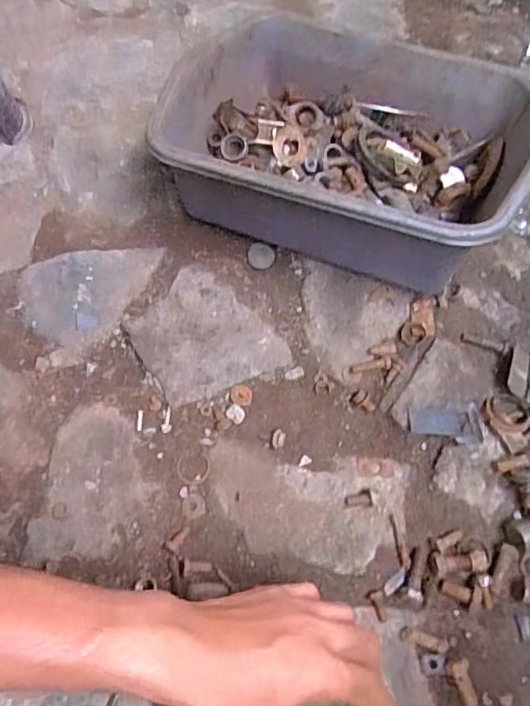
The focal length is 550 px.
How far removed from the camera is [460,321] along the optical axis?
20.63 inches

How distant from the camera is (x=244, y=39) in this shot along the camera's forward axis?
21.47 inches

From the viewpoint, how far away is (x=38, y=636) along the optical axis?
0.279m

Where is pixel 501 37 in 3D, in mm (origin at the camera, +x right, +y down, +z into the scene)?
(320, -426, 707)

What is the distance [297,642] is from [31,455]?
277 millimetres

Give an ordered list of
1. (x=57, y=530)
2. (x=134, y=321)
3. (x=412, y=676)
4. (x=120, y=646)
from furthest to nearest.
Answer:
(x=134, y=321) → (x=57, y=530) → (x=412, y=676) → (x=120, y=646)

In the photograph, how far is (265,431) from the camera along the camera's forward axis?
484 mm

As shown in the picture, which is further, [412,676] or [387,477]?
[387,477]

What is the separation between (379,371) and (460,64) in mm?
325

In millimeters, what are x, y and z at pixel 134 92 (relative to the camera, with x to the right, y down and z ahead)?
(-160, -320, 640)

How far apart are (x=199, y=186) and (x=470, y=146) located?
289 millimetres

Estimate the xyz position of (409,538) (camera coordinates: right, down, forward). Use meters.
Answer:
(0.113, 0.144, 0.447)

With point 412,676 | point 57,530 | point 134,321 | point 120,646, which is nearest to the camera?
point 120,646

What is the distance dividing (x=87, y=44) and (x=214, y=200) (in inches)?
14.60

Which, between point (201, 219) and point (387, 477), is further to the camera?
point (201, 219)

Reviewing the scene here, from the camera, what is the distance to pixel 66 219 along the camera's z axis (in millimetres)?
583

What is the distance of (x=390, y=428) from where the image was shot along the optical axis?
48.5cm

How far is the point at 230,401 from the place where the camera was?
49.2 centimetres

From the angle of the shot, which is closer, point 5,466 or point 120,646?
point 120,646

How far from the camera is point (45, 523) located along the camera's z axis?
17.74 inches

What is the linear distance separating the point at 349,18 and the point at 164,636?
2.555 feet

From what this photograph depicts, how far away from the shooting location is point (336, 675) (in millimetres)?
314

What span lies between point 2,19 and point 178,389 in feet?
2.208
